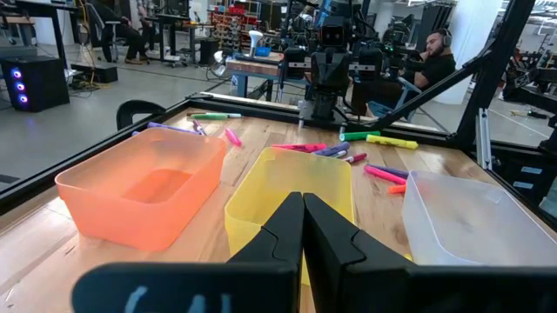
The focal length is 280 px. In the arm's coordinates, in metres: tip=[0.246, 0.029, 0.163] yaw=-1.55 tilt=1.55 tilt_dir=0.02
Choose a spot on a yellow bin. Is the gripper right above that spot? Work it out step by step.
Yellow bin: pixel (287, 170)
Where the gripper would land: below the picture
Gap right in the picture: about 0.011 m
Gap up in the picture: about 0.297 m
Picture right, in the arm's axes = (cos(yaw), sin(yaw)) = (cos(-1.55), sin(-1.55)) = (0.021, -1.000)
Picture up, in the arm's axes = (-sin(yaw), cos(yaw)) = (1.000, 0.021)
Move = gap right * picture right + gap up * picture up = 0.011 * (0.021, -1.000) + 0.297 * (1.000, 0.021) = (0.297, -0.005) m
New position = tip + move = (0.246, 0.029) + (0.297, -0.005) = (0.543, 0.024) m
Distance to move = sqrt(0.297^2 + (-0.005)^2) = 0.297 m
Lined up (within 0.02 m)? 0.297 >= 0.02, so no
